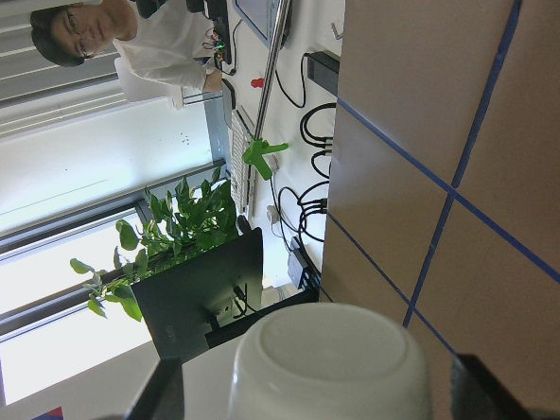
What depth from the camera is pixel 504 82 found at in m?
0.403

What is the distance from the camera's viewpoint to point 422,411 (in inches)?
4.68

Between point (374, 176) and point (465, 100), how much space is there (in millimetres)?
213

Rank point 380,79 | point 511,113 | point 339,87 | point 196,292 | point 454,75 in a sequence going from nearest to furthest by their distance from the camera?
1. point 511,113
2. point 454,75
3. point 380,79
4. point 339,87
5. point 196,292

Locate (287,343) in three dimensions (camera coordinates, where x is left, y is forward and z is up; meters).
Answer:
(-0.002, 0.129, -0.039)

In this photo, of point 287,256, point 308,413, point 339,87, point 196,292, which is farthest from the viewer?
point 287,256

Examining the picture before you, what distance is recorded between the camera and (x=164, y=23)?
1444 millimetres

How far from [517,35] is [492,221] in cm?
19.3

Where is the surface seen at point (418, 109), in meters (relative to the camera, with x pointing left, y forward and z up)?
(-0.163, 0.515, 0.118)

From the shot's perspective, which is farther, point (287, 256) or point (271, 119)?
point (287, 256)

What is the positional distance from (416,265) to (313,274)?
1.792 ft

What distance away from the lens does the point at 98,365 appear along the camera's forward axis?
2.483m

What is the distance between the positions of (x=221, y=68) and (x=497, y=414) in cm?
125.5

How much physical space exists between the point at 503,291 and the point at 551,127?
0.671 feet

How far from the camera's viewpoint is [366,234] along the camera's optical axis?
727mm

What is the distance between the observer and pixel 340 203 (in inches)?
30.34

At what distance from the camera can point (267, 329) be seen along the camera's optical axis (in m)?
0.135

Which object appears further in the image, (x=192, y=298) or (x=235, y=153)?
(x=235, y=153)

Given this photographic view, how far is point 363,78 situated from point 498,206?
9.58 inches

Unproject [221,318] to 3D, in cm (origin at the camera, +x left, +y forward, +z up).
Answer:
(15.5, 117.8, -28.9)

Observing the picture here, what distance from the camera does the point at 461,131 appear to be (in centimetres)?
47.0

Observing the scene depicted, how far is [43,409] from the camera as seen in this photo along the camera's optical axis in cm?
231.2

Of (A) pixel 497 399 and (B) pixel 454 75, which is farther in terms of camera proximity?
(B) pixel 454 75
